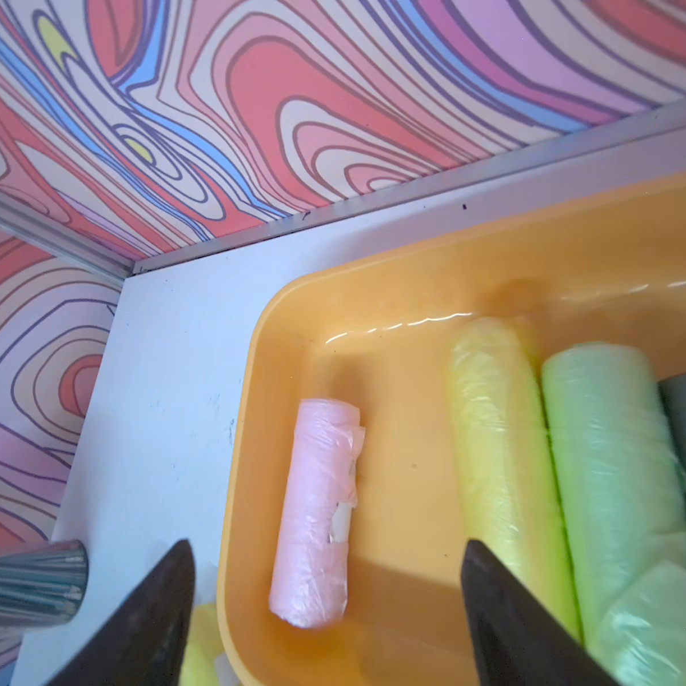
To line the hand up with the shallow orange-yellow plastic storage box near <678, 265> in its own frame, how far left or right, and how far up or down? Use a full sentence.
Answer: The gripper should go 192 mm to the right and 29 mm up.
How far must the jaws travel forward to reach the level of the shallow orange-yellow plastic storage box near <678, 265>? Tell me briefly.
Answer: 146 mm ahead.
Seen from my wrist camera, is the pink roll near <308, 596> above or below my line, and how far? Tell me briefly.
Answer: 159 mm down relative to the gripper axis.
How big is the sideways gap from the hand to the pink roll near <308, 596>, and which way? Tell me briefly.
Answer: Best guess: 12 mm to the left.
